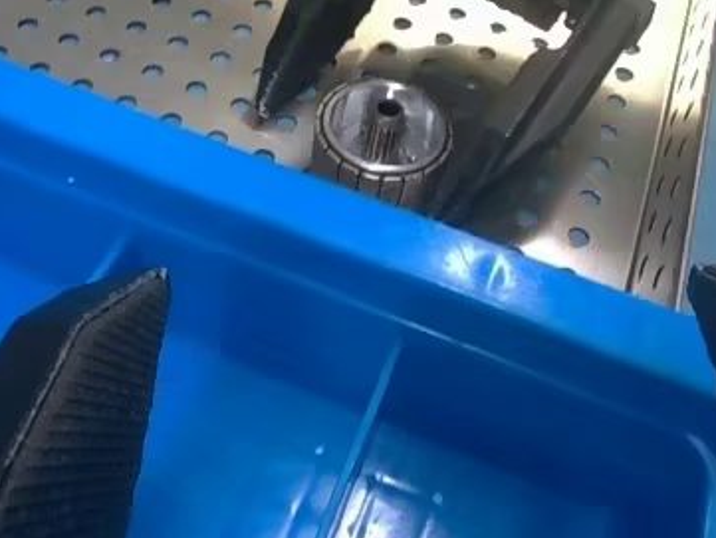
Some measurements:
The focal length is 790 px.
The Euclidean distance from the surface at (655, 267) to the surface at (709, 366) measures 0.097 m.
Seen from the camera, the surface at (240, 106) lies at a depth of 0.228 m.
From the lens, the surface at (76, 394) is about 0.074 m away.
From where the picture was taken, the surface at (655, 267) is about 0.211 m away.
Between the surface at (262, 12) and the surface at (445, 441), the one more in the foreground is the surface at (445, 441).
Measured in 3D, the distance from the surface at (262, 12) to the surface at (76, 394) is 0.201 m.
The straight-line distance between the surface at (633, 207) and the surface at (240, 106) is 0.117 m.
